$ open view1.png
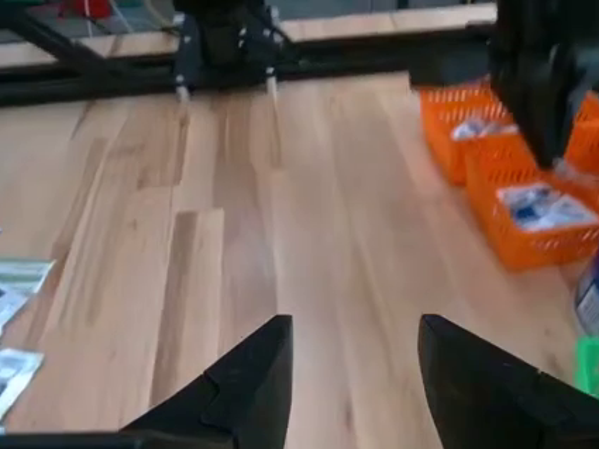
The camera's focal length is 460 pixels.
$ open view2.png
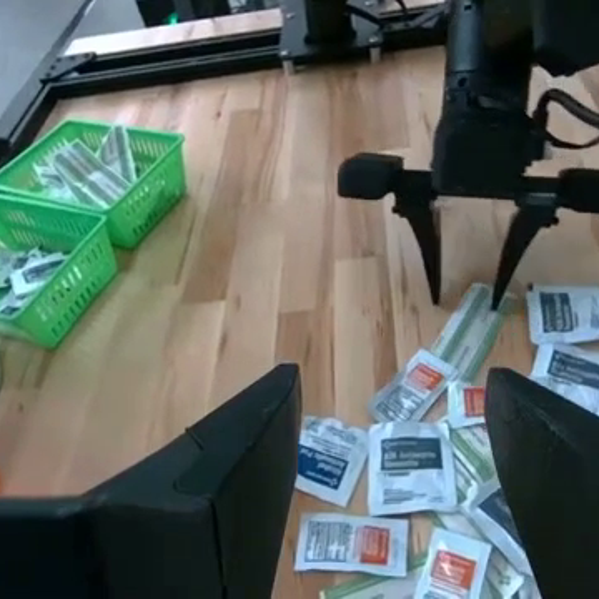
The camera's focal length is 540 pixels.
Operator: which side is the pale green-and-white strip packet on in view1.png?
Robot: Left.
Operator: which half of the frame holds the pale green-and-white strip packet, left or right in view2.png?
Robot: Right.
